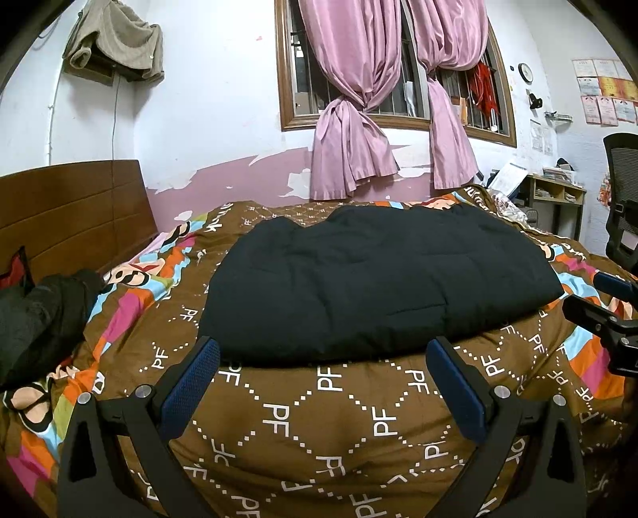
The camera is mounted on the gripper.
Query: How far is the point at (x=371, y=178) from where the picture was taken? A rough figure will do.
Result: 52in
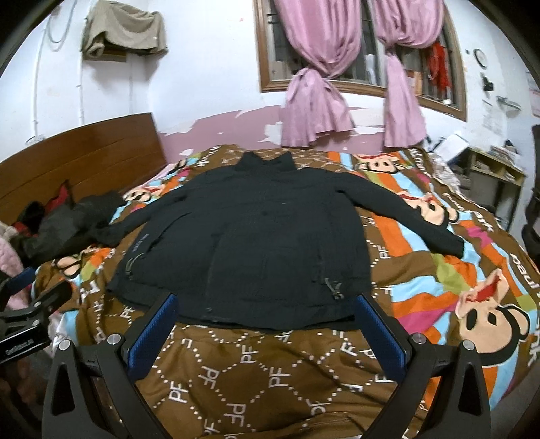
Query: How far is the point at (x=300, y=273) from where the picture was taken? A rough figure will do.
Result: 13in
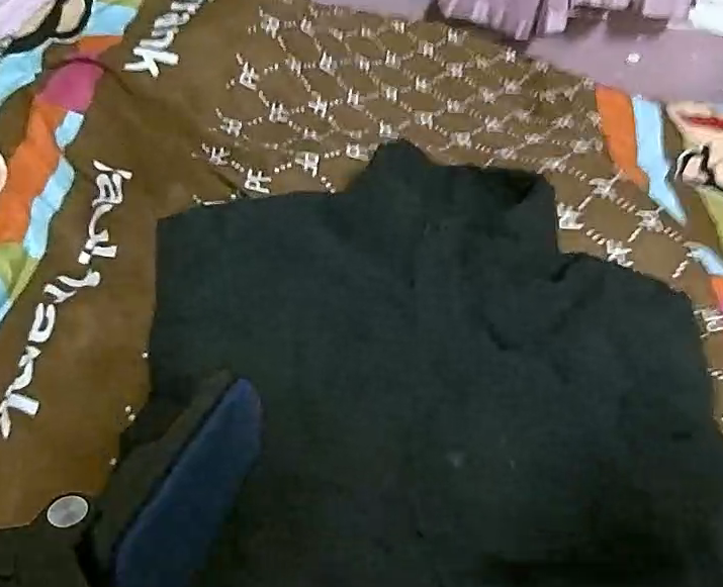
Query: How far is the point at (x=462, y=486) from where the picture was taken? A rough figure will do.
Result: 17in
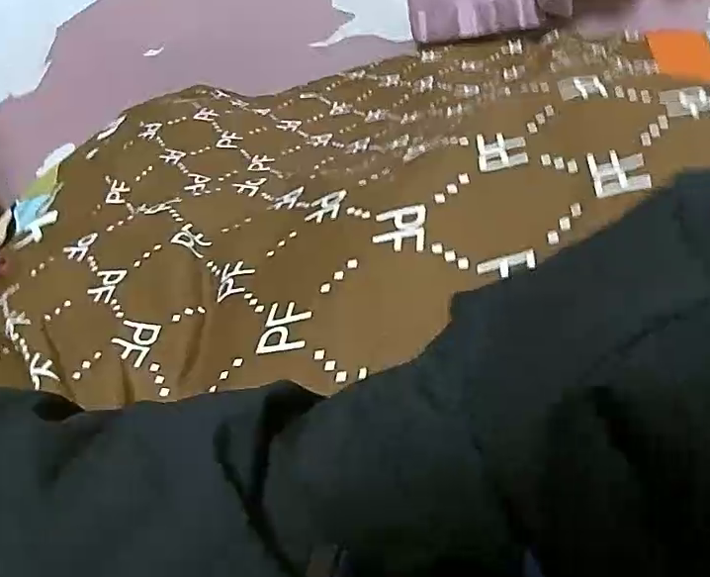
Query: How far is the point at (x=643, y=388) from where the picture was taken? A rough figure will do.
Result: 4in
